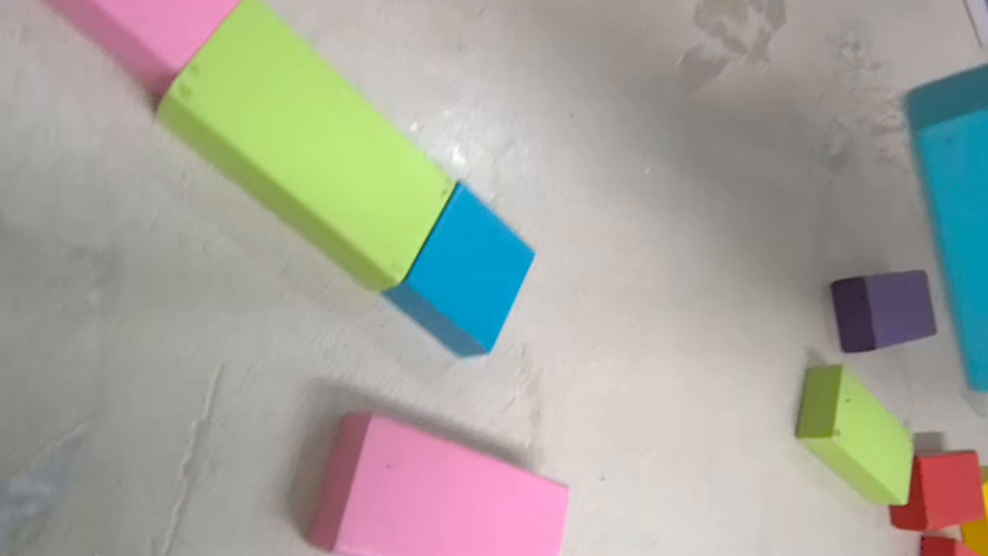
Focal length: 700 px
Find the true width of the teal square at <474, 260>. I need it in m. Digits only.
0.026

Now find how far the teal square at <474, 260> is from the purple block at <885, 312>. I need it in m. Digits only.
0.206

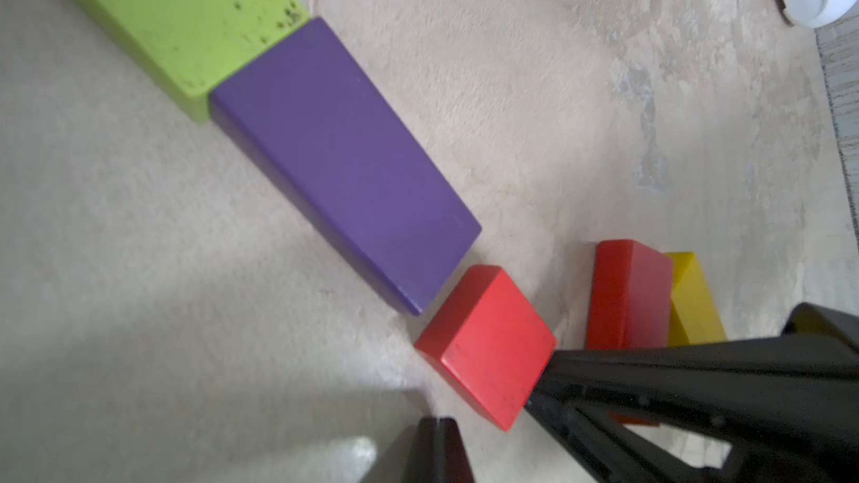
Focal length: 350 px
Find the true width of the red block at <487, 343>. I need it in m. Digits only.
0.034

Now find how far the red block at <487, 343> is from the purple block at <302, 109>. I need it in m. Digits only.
0.068

